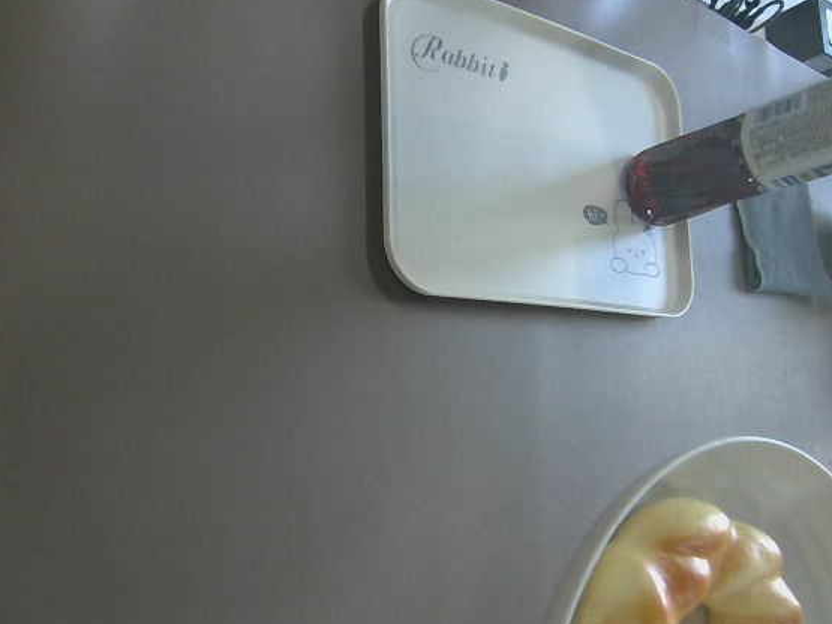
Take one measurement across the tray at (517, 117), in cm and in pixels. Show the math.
True span ~ 22.2 cm
Opposite edges: (536, 17), (536, 303)
Span in the image = 303 - 17 = 286 px
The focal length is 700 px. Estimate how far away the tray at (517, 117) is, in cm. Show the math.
Depth = focal length * true span / span in the image = 700 * 22.2 / 286 = 54.3 cm
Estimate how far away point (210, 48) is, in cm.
39.0
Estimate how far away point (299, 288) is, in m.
0.401
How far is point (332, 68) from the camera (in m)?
0.432
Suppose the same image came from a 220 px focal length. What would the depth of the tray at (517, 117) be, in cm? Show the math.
Depth = focal length * true span / span in the image = 220 * 22.2 / 286 = 17.1 cm
